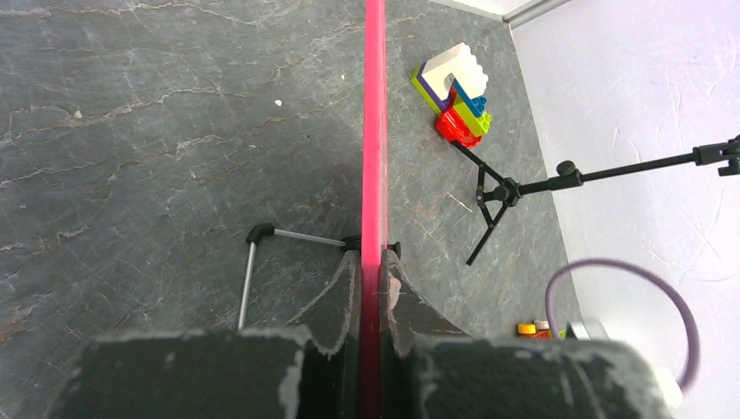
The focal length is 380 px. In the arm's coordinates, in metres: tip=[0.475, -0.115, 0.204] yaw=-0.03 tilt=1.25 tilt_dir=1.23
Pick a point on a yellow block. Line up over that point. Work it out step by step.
Yellow block: pixel (479, 124)
Going straight down, the gripper lands at: (202, 281)
Gap right in the picture: about 0.337 m
Gap up in the picture: about 0.228 m
Picture right, in the arm's axes = (cos(yaw), sin(yaw)) = (cos(-0.03), sin(-0.03)) = (1.000, -0.030)
Picture up, in the arm's axes = (-sin(yaw), cos(yaw)) = (0.030, 1.000)
Move = gap right * picture right + gap up * picture up = 0.337 * (1.000, -0.030) + 0.228 * (0.030, 1.000) = (0.344, 0.218) m
New position = tip + move = (0.475, -0.115) + (0.344, 0.218) = (0.819, 0.103) m
Distance to move = sqrt(0.344^2 + 0.218^2) = 0.407 m
Already lined up (within 0.02 m)? 0.407 >= 0.02, so no
